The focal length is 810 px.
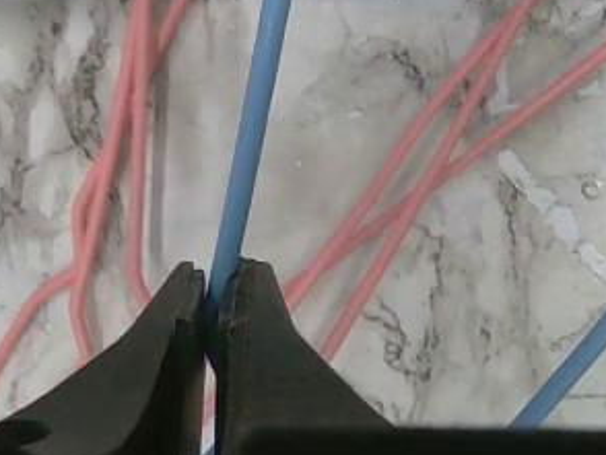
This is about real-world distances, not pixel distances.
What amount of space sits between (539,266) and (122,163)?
0.135m

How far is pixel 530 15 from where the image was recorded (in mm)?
241

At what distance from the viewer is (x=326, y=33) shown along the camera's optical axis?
24.6cm

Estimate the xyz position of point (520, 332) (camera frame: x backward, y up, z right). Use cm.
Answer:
(-25.8, -3.2, 6.7)

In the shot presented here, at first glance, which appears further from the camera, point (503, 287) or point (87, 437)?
point (503, 287)

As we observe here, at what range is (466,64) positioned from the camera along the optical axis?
24.4 centimetres

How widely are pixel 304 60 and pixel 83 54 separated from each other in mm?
71

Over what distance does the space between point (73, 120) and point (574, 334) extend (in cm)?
17.2

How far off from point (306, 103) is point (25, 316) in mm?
116

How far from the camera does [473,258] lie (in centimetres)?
25.5

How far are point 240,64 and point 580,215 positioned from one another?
0.373 feet

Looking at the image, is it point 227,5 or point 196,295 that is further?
point 227,5

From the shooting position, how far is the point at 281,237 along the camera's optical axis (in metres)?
0.258

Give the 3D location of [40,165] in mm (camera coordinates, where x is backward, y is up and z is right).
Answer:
(-260, 20, -86)

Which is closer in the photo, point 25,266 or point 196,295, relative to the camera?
point 196,295

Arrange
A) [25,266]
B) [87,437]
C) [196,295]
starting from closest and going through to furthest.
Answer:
[87,437]
[196,295]
[25,266]

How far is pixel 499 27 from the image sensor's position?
241 millimetres

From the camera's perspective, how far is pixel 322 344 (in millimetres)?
263

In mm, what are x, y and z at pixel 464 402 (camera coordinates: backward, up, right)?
(-263, -55, 51)

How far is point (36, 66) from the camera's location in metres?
0.255

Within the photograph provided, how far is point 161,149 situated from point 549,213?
12.2 cm

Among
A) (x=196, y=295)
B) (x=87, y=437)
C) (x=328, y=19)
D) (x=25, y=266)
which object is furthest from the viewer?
(x=25, y=266)

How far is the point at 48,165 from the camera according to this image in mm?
260
